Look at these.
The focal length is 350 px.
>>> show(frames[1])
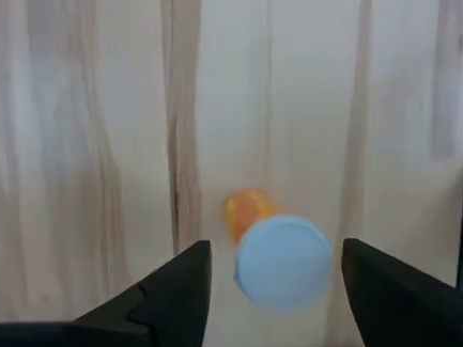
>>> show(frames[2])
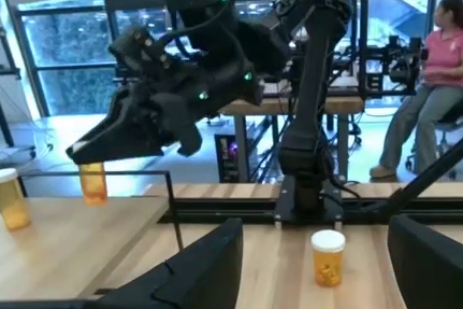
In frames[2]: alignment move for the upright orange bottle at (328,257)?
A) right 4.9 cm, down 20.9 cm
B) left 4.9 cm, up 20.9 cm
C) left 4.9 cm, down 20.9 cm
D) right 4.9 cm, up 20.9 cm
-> A
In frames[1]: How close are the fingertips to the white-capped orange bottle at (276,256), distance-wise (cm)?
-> 1.5 cm
